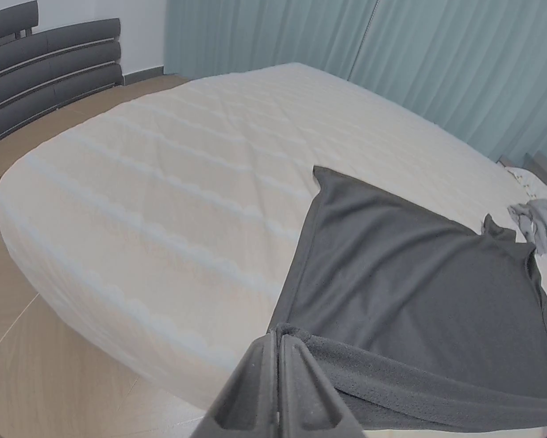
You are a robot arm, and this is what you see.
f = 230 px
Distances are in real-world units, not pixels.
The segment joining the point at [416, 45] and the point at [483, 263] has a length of 1512 millimetres.
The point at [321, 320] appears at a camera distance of 197 millimetres.
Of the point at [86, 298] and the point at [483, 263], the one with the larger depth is the point at [483, 263].
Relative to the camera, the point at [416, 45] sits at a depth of 1089 millimetres.
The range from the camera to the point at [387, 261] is 264 millimetres.
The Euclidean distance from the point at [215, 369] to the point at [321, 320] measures 103 millimetres.
